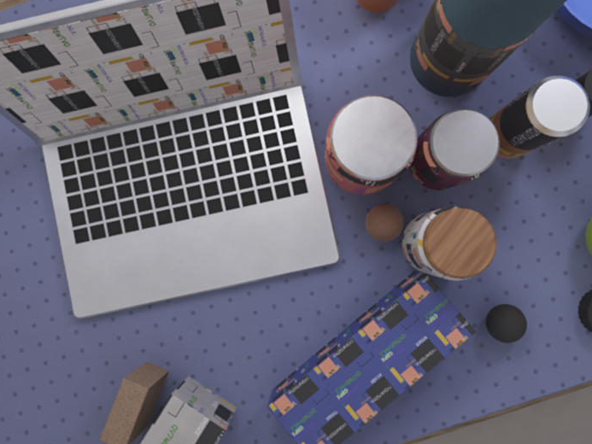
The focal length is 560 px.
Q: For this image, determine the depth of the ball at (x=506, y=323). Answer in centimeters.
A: 56.7
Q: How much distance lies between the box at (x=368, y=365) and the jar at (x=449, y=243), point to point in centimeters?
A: 14.5
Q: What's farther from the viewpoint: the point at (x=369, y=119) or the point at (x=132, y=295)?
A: point at (x=132, y=295)
